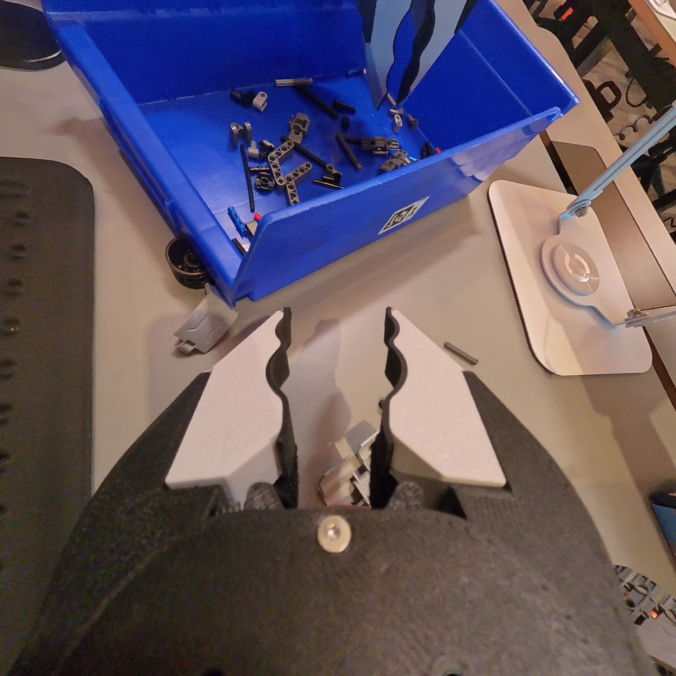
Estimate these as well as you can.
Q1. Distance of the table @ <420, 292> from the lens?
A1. 9.9 inches.

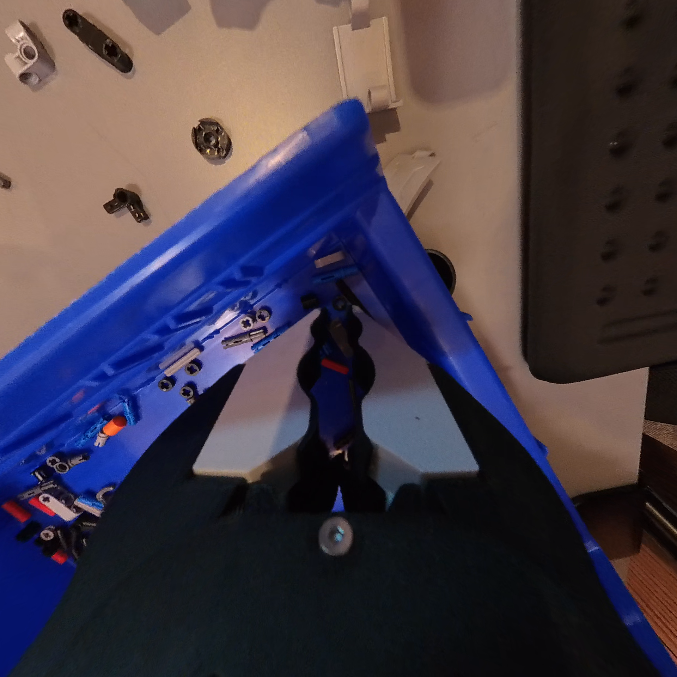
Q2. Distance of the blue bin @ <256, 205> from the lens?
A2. 2.0 inches.

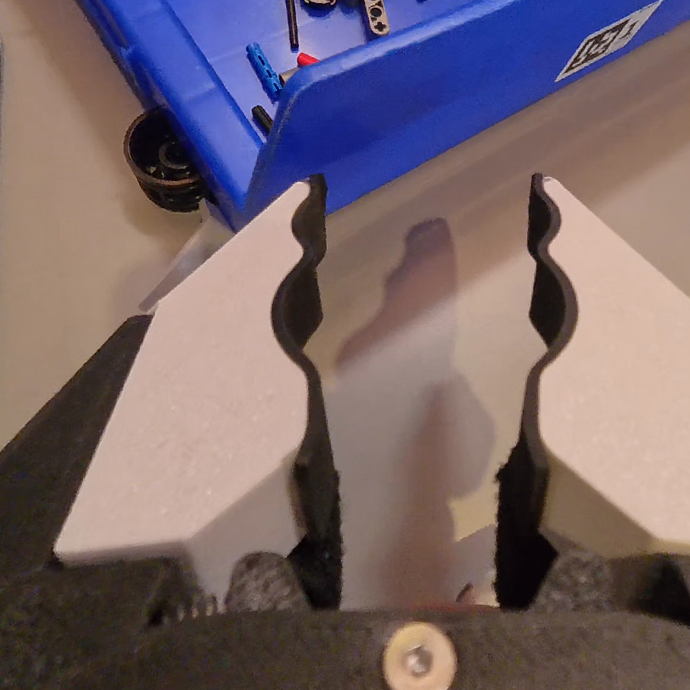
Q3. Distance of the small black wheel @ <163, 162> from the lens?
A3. 8.1 inches.

